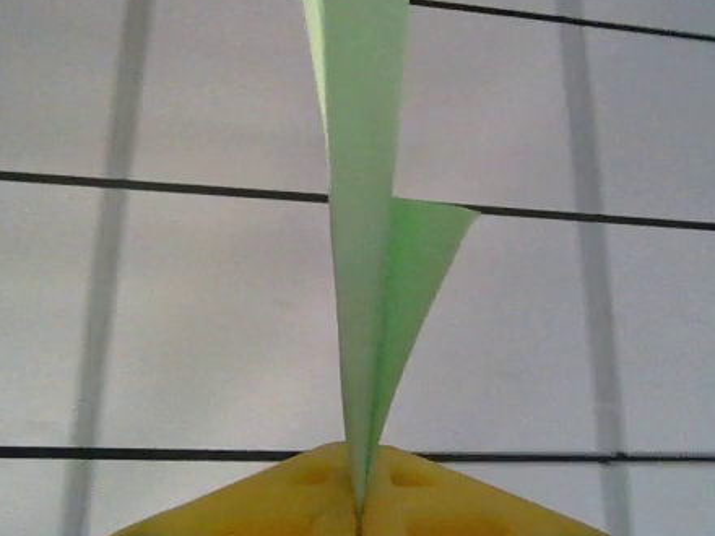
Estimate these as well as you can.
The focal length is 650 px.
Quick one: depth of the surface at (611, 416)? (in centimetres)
26.0 centimeters
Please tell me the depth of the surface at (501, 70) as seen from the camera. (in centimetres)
29.1 centimeters
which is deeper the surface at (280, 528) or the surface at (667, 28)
The surface at (667, 28)
